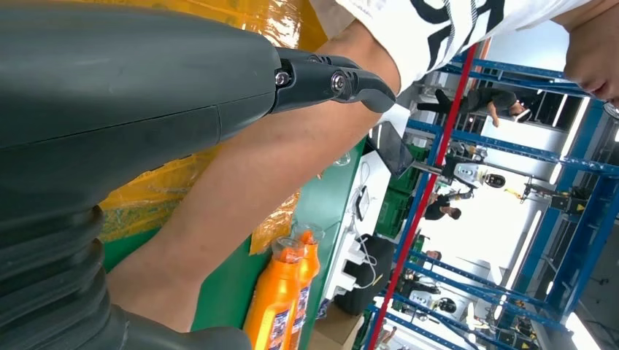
### What's the depth to the spot at (180,166) in inches? A rough figure will do.
Estimated at 13 inches.

